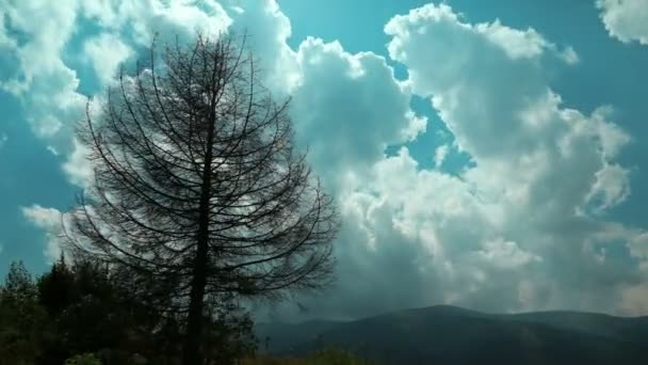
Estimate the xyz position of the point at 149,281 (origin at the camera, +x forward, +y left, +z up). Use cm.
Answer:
(1438, 375, -212)

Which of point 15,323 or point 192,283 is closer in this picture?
point 192,283

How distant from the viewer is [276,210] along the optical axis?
1485 cm

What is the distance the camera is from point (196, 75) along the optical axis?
15.5 meters

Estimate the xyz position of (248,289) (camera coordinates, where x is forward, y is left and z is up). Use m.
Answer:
(14.63, 1.65, -2.35)

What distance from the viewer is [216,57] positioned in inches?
621

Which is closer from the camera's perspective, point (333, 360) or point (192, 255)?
point (333, 360)

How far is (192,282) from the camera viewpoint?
47.8 ft

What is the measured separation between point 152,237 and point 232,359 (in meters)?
3.24

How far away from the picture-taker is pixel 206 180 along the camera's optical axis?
14.8m

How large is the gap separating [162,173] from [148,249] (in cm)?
170

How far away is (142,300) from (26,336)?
13.8 ft

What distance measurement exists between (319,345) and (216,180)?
4.22 metres

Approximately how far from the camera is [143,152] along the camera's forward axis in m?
14.7

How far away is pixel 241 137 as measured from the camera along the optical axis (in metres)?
15.0

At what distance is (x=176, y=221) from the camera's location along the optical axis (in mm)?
14906

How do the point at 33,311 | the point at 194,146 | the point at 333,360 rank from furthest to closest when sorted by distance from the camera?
1. the point at 33,311
2. the point at 194,146
3. the point at 333,360

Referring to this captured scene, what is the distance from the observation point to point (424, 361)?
1747 cm

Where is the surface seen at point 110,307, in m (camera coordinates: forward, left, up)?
(14.73, 4.72, -2.77)

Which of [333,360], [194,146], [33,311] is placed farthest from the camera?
[33,311]

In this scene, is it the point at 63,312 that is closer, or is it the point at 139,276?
the point at 139,276

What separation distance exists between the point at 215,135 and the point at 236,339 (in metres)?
4.62

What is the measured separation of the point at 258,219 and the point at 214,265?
55.1 inches
